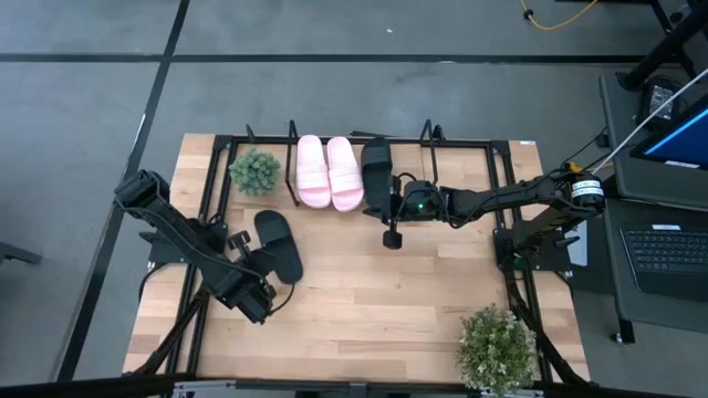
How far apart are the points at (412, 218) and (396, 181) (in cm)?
10.5
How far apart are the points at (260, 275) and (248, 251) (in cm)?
7.4
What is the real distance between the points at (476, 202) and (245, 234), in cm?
54.5
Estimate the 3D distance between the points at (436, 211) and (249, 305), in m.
0.465
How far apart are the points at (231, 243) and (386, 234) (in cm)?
37.7
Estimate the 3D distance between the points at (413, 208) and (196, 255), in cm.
48.9
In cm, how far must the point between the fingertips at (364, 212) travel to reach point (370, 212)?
2.4
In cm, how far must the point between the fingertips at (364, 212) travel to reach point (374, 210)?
3.0
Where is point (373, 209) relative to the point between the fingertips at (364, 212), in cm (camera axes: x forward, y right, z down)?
-2.4, 2.3, -1.0
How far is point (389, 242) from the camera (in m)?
0.861
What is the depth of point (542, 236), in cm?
87.3
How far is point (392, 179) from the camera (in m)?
0.902
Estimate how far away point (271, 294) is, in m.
0.857
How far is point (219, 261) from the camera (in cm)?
68.2
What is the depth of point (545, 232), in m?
0.852
